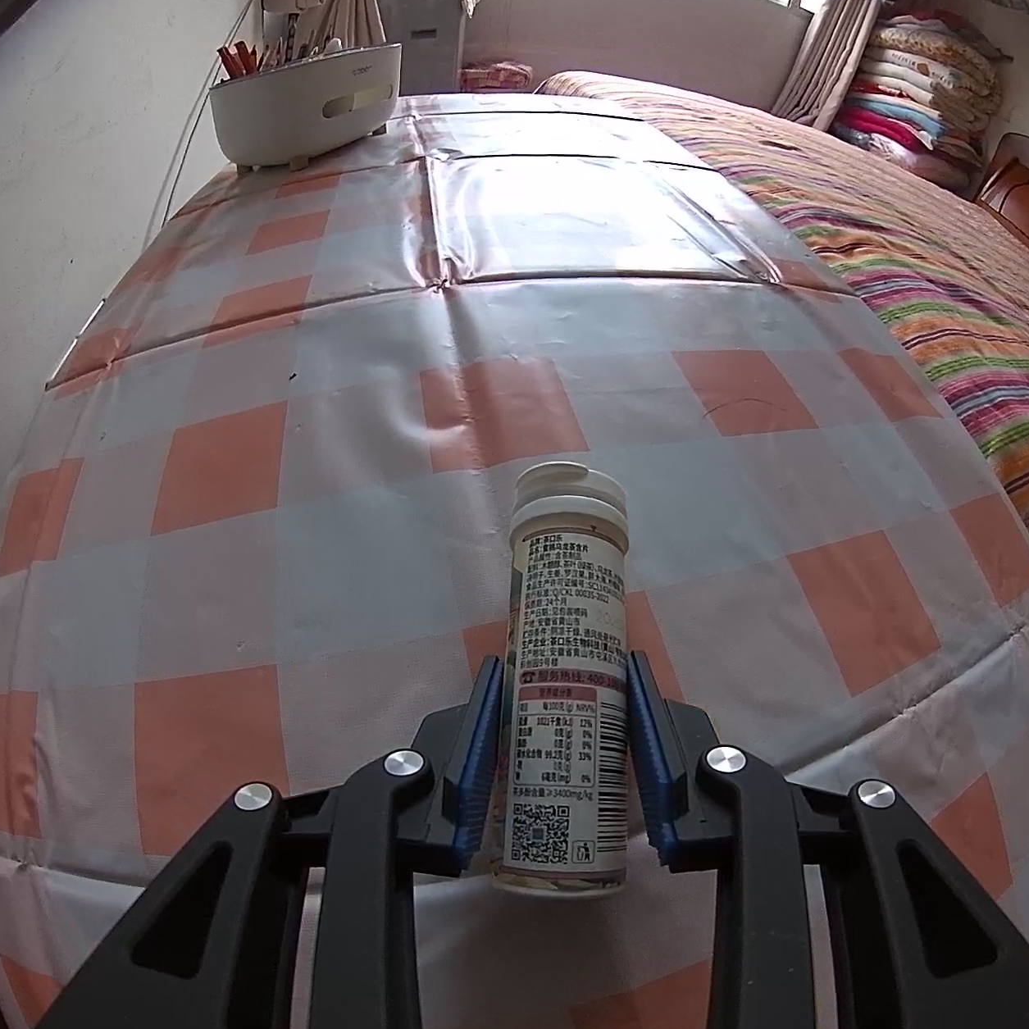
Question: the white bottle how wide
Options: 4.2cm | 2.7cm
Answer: 2.7cm

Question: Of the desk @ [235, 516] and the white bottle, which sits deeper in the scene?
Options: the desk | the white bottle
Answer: the desk

